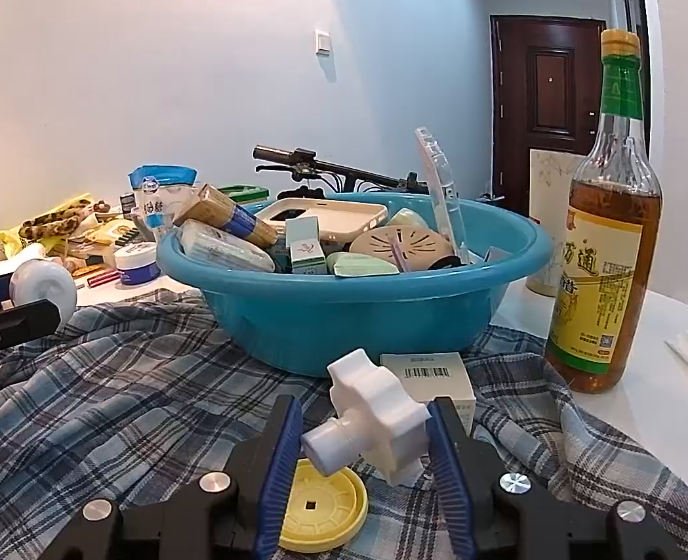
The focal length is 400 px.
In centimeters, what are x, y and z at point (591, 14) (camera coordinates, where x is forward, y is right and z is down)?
(267.2, 229.5, -257.7)

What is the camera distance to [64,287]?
184 mm

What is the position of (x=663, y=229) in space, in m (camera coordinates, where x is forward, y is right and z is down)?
(1.129, 1.161, -0.206)

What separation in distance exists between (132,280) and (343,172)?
0.553 m

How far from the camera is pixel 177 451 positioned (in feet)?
0.738

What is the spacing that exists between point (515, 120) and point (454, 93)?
4.259 feet

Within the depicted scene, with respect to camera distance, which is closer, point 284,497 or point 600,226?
point 284,497

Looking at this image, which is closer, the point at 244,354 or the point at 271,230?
the point at 244,354

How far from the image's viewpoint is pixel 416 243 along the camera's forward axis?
0.327 meters

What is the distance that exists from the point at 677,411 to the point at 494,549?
0.933 ft

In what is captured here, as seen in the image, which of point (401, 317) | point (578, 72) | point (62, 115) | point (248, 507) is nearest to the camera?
point (248, 507)

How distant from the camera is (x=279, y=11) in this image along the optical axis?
1.164 metres

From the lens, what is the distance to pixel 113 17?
0.711 meters

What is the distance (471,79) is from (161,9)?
2.800 metres

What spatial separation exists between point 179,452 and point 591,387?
29.5 cm

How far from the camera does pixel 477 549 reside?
60mm

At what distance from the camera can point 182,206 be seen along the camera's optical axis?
346 millimetres

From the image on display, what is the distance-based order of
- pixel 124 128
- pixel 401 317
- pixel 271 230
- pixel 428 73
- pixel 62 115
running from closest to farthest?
1. pixel 401 317
2. pixel 271 230
3. pixel 62 115
4. pixel 124 128
5. pixel 428 73

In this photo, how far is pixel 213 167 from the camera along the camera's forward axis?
110.7 cm

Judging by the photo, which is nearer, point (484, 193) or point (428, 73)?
point (428, 73)

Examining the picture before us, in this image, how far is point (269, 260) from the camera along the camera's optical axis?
1.108ft

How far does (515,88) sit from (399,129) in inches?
89.80

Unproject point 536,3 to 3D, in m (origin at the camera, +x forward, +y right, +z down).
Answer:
(2.934, 1.829, -2.740)
